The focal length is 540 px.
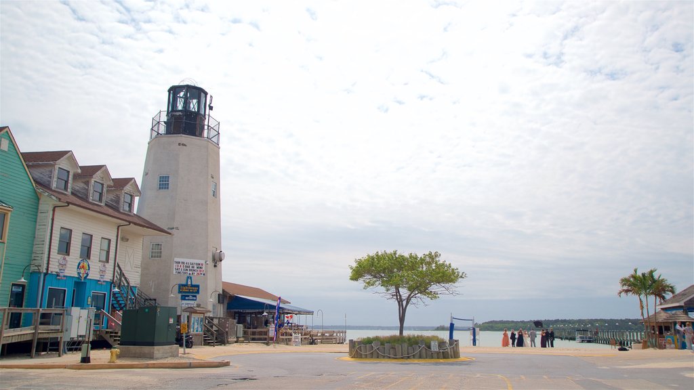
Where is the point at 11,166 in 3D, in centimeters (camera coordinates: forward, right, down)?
(2555, -1601, -134)

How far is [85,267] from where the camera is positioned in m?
29.2

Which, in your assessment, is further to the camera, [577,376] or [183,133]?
[183,133]

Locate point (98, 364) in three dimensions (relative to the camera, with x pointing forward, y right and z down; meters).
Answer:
(17.80, -8.25, 5.64)

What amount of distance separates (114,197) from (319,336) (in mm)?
23146

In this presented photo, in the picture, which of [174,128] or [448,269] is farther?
[174,128]

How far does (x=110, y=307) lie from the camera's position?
105ft

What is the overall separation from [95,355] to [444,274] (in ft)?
60.7

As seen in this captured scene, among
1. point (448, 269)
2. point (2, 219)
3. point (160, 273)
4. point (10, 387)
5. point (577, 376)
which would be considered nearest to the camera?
point (10, 387)

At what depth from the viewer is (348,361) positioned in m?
25.0

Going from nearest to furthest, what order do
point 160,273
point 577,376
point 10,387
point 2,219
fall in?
point 10,387, point 577,376, point 2,219, point 160,273

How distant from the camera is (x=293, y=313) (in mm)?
53500

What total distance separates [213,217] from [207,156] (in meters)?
5.03

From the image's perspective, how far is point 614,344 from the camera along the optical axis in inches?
1982

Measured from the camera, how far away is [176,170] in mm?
41969

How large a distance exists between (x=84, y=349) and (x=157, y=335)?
272cm

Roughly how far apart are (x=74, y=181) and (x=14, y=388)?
2152 cm

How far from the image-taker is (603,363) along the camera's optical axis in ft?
78.9

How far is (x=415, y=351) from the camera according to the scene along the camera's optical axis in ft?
86.5

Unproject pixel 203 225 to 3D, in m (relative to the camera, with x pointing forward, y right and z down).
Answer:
(42.03, -11.24, 2.42)

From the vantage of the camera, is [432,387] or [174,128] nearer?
[432,387]

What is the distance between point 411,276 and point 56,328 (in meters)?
18.1

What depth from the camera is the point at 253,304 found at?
153ft
